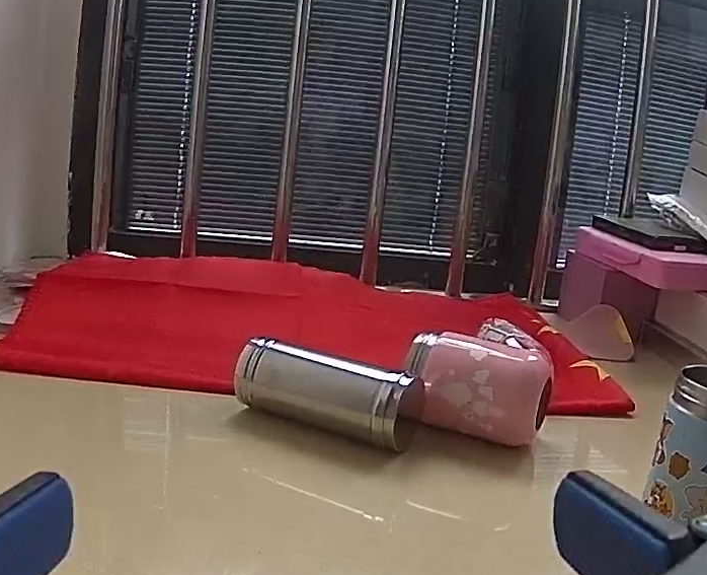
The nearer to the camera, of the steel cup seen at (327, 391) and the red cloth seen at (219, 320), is the steel cup.
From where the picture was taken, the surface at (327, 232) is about 116.3 cm away.
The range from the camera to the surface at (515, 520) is 51.2 cm.
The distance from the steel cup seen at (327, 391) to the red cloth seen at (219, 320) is 24.6 cm.
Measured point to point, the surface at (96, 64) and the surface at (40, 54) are 9.4 cm apart.
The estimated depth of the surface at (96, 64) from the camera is 108.3 cm.
